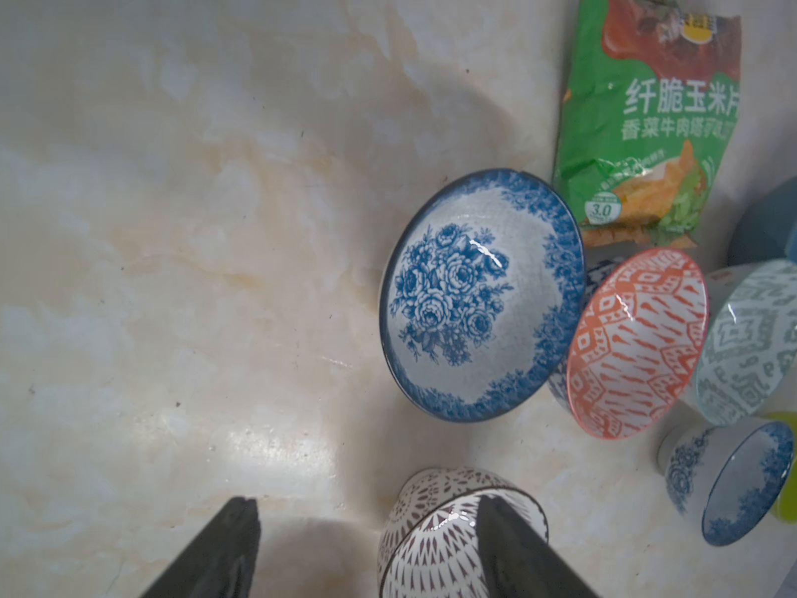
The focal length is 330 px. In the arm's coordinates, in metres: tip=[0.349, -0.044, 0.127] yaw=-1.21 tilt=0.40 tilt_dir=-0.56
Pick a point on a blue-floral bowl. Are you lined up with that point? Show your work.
Blue-floral bowl: pixel (482, 283)
Where the gripper would land: (292, 356)
Error right in the picture ~ 0.121 m
Error up in the picture ~ 0.038 m
Picture right, in the arm's axes = (cos(yaw), sin(yaw)) = (cos(-1.21), sin(-1.21)) = (0.353, -0.936)
Picture up, in the arm's axes = (-sin(yaw), cos(yaw)) = (0.936, 0.353)
Move = error right * picture right + error up * picture up = 0.121 * (0.353, -0.936) + 0.038 * (0.936, 0.353) = (0.078, -0.100) m
New position = tip + move = (0.349, -0.044) + (0.078, -0.100) = (0.427, -0.144) m
Length of the move = sqrt(0.078**2 + (-0.100)**2) = 0.127 m
Lined up (within 0.02 m)? 0.127 >= 0.02, so no
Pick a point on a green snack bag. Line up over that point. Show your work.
Green snack bag: pixel (652, 96)
Where the gripper would land: (292, 356)
Error right in the picture ~ 0.197 m
Error up in the picture ~ 0.137 m
Picture right, in the arm's axes = (cos(yaw), sin(yaw)) = (cos(-1.21), sin(-1.21)) = (0.353, -0.936)
Picture up, in the arm's axes = (-sin(yaw), cos(yaw)) = (0.936, 0.353)
Move = error right * picture right + error up * picture up = 0.197 * (0.353, -0.936) + 0.137 * (0.936, 0.353) = (0.198, -0.136) m
New position = tip + move = (0.349, -0.044) + (0.198, -0.136) = (0.547, -0.180) m
Length of the move = sqrt(0.198**2 + (-0.136)**2) = 0.240 m
Lined up before moving (within 0.02 m)? 0.240 >= 0.02, so no
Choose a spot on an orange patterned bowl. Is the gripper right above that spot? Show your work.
Orange patterned bowl: pixel (642, 327)
Where the gripper would land: (292, 356)
Error right in the picture ~ 0.243 m
Error up in the picture ~ 0.006 m
Picture right, in the arm's axes = (cos(yaw), sin(yaw)) = (cos(-1.21), sin(-1.21)) = (0.353, -0.936)
Picture up, in the arm's axes = (-sin(yaw), cos(yaw)) = (0.936, 0.353)
Move = error right * picture right + error up * picture up = 0.243 * (0.353, -0.936) + 0.006 * (0.936, 0.353) = (0.091, -0.225) m
New position = tip + move = (0.349, -0.044) + (0.091, -0.225) = (0.440, -0.269) m
Length of the move = sqrt(0.091**2 + (-0.225)**2) = 0.243 m
Lined up (within 0.02 m)? 0.243 >= 0.02, so no
